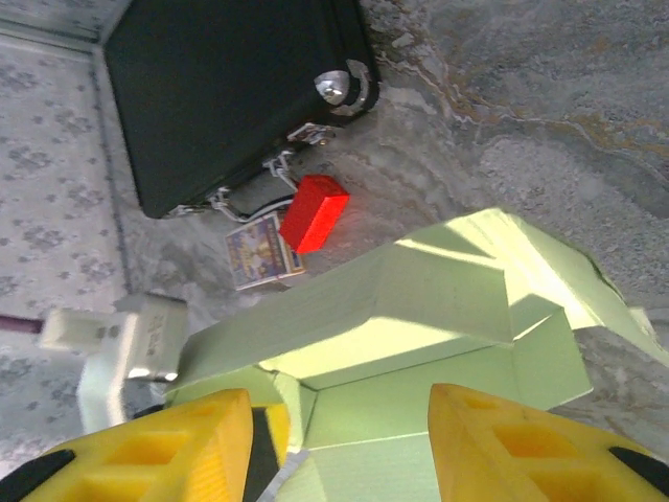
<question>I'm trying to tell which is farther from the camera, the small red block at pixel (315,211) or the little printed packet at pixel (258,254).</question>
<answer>The little printed packet.</answer>
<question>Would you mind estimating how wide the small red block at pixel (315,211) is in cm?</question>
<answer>4.0 cm.</answer>
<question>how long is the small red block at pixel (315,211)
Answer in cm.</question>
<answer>6.8 cm.</answer>
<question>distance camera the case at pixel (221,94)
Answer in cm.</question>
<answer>31.9 cm.</answer>
